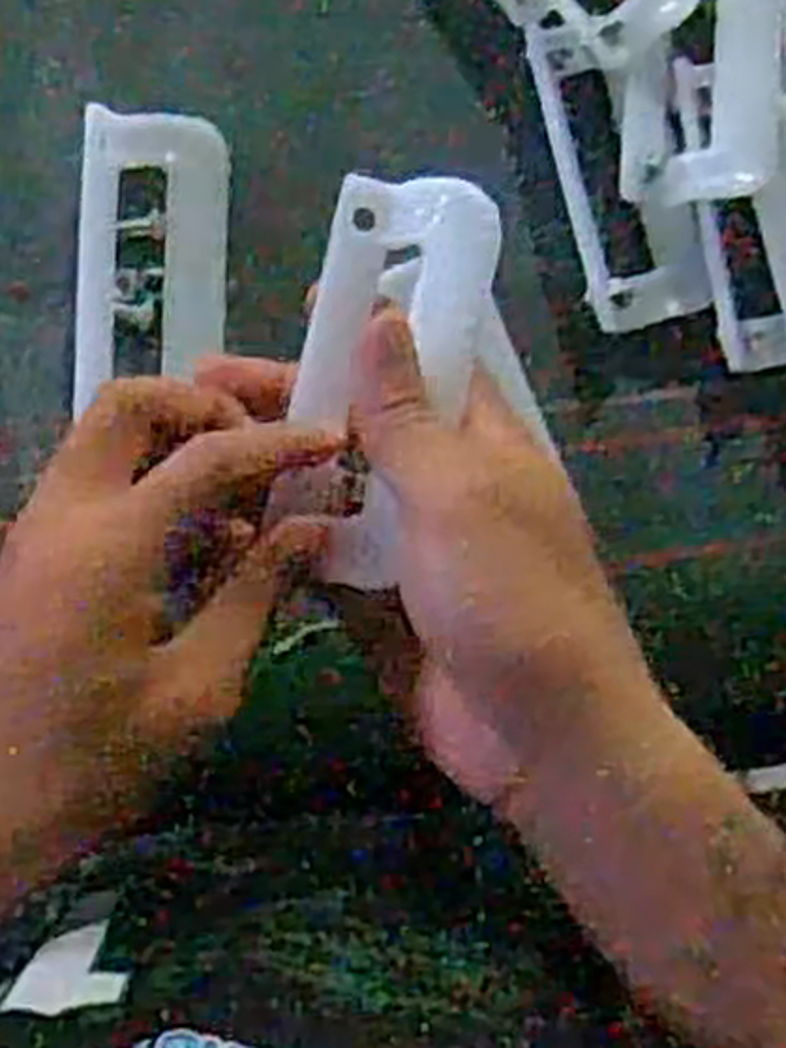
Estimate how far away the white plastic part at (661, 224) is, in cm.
54.8
